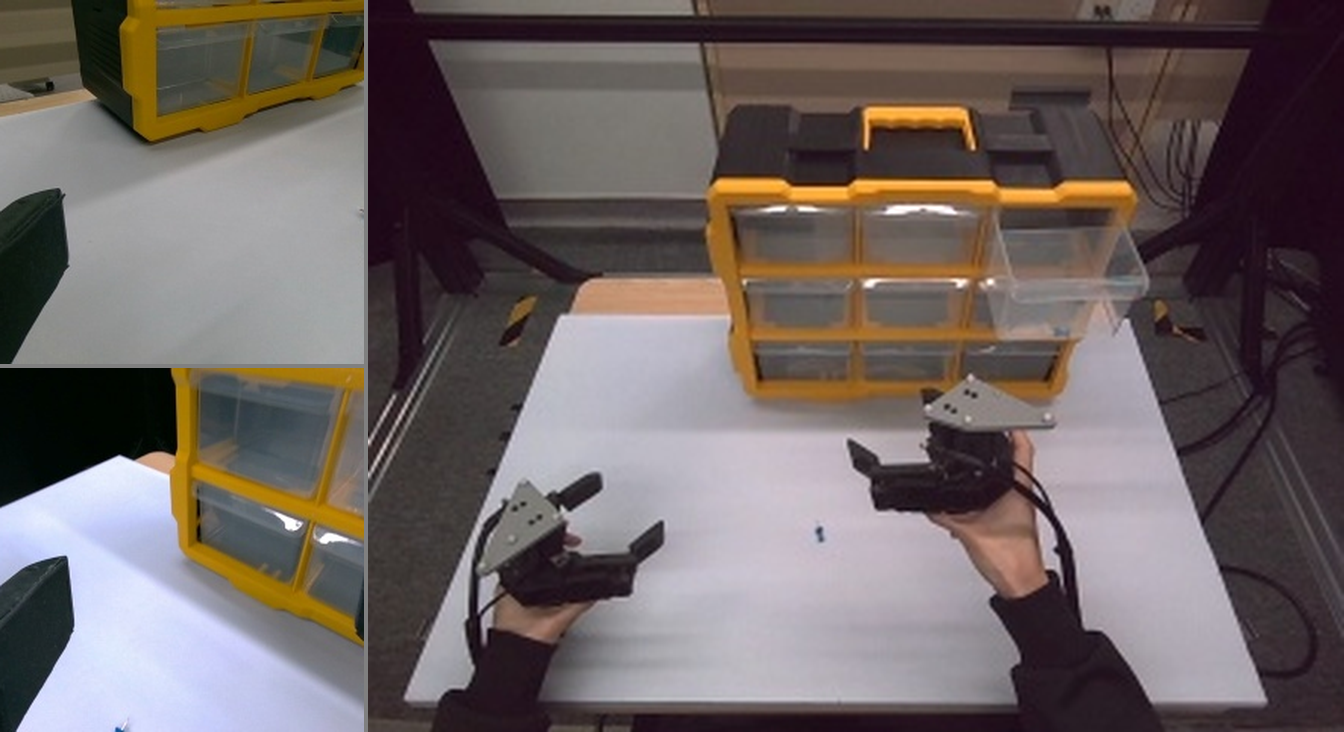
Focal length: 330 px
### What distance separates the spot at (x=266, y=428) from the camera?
24.7 cm.

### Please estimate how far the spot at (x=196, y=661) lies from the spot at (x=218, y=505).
14.1 cm.

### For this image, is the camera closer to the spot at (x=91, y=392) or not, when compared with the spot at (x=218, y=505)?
No.

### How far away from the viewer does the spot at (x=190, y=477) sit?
31.4 cm.

